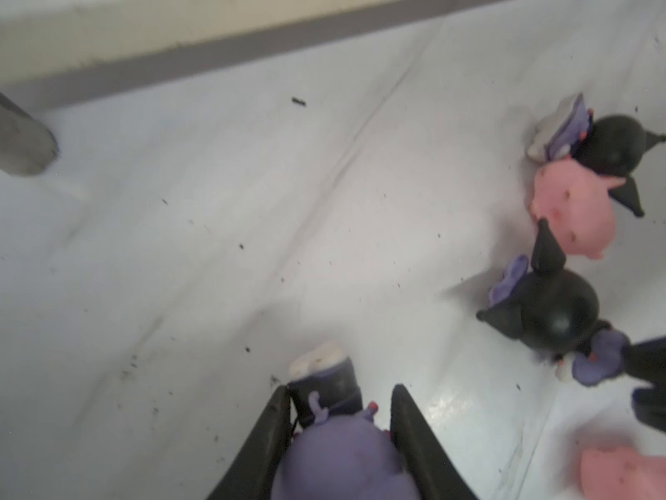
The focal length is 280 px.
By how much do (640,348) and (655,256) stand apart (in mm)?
113

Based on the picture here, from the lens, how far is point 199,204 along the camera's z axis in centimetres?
13.3

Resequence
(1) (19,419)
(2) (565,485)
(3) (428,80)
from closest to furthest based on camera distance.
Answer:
(1) (19,419)
(2) (565,485)
(3) (428,80)

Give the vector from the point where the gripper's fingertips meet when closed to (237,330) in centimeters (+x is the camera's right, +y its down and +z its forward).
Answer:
(-4.4, -1.6, 2.9)

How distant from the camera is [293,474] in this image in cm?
7.1

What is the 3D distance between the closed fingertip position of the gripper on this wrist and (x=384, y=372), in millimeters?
40

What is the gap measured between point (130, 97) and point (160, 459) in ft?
0.50

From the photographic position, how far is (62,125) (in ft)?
0.43

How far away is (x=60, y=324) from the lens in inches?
4.60

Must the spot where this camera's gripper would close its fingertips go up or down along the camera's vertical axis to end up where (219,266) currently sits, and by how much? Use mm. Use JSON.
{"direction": "up", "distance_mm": 42}

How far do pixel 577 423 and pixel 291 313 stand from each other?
0.488 ft

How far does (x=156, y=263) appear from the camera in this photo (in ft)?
0.41

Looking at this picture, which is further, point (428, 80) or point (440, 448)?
point (428, 80)

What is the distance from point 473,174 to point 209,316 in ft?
0.50

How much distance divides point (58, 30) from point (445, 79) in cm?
17.4

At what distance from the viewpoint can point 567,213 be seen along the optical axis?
133 millimetres

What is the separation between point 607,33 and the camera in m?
0.20

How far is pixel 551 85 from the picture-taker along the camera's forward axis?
7.00 inches

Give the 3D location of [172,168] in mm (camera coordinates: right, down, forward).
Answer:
(-76, -36, 134)

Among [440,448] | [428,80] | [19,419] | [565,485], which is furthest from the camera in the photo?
[428,80]

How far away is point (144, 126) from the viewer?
0.448ft

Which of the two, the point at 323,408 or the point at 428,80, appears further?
the point at 428,80

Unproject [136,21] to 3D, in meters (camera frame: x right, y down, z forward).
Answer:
(-0.058, -0.064, 0.084)

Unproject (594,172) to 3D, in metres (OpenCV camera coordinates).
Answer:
(0.138, -0.038, 0.142)

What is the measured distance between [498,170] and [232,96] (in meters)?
0.15

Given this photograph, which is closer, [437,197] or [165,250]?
[165,250]

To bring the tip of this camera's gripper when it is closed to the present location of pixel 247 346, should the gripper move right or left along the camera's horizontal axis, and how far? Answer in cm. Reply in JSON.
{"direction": "left", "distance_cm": 3.9}
